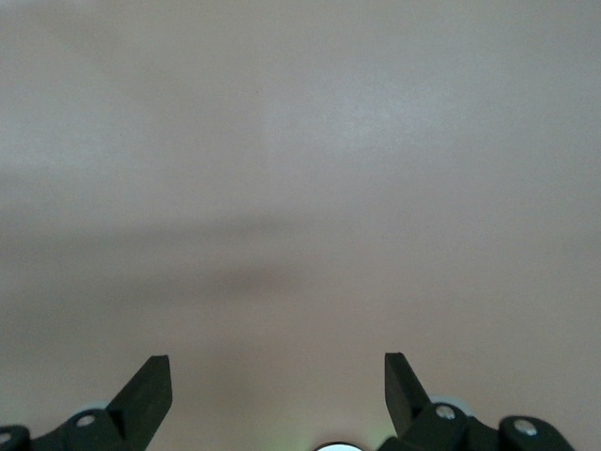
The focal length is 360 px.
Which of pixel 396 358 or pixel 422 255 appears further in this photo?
pixel 422 255

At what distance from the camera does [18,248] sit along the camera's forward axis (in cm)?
66.3

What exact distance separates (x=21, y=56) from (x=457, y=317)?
0.872 meters

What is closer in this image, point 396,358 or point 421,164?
point 396,358

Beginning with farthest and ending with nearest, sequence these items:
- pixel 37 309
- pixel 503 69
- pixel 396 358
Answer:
pixel 37 309
pixel 503 69
pixel 396 358

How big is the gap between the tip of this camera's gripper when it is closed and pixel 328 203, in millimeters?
474

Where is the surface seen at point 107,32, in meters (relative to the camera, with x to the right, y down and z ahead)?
(-0.319, -0.318, 0.588)

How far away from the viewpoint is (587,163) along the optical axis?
59.3cm

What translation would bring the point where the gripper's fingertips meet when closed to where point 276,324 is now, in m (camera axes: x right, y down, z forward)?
(-0.037, 0.120, 0.505)

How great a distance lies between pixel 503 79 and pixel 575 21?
0.421ft

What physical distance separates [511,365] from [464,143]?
0.416m

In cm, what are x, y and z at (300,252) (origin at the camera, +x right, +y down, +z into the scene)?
(-0.5, 4.4, 64.1)

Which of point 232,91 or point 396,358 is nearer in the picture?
point 396,358

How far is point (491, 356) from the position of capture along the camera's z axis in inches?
26.01

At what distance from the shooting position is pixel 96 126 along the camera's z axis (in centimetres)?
61.7

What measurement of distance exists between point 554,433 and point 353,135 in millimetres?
547

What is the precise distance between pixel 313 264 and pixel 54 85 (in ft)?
1.753

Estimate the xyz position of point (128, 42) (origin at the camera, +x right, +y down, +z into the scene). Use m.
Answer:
(-0.286, -0.302, 0.590)

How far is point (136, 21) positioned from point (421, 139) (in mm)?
502

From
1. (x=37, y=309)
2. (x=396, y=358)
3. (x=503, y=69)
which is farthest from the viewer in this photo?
(x=37, y=309)

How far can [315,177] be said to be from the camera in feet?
2.022

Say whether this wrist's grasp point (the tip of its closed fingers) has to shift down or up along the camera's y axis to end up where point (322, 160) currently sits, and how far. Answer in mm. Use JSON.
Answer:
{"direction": "up", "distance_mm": 172}

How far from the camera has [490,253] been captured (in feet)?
2.057

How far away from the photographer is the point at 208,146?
615 mm

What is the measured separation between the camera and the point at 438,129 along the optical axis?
594 mm

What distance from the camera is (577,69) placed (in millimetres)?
568

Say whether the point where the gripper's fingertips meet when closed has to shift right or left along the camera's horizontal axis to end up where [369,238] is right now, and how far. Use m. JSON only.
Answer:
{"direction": "right", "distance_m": 0.127}
